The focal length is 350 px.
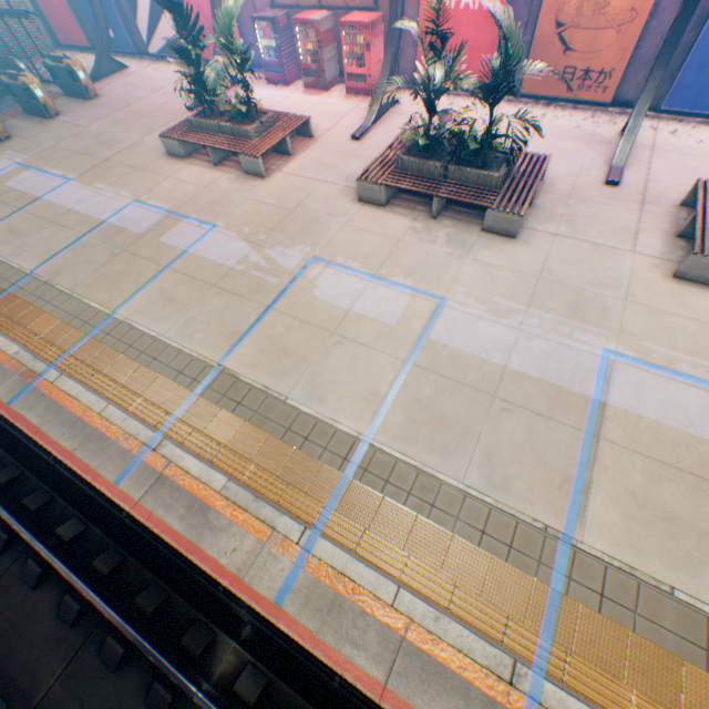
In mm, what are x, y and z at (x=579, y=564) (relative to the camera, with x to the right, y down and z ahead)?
(2733, 2545, 4297)

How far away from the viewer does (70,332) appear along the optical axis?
7.23 m

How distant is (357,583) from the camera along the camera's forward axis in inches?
172

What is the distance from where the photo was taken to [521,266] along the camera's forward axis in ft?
23.9

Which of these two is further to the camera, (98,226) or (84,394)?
(98,226)

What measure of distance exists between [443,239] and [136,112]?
1386 centimetres

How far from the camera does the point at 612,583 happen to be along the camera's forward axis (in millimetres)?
4164

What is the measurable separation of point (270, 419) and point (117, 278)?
5.42 m

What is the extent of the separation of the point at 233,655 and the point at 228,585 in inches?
58.1

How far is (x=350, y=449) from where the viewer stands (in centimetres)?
536

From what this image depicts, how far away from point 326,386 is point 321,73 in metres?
13.0

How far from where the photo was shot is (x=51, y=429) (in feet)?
19.6

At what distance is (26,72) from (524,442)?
24.4 meters

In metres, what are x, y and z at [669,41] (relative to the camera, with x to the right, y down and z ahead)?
(7.28, -7.23, 8.19)

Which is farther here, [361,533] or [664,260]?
[664,260]

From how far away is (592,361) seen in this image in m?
5.86

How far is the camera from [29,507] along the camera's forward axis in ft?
20.8

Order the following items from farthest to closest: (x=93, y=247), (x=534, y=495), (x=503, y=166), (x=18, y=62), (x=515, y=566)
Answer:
1. (x=18, y=62)
2. (x=93, y=247)
3. (x=503, y=166)
4. (x=534, y=495)
5. (x=515, y=566)

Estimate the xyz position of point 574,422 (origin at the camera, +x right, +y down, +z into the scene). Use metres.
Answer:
(3.28, 1.02, 5.29)

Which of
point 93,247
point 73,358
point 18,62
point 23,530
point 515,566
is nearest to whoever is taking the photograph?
point 515,566

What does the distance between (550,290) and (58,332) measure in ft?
32.4

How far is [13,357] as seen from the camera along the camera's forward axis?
22.9 ft

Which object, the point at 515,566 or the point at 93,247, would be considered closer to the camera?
the point at 515,566
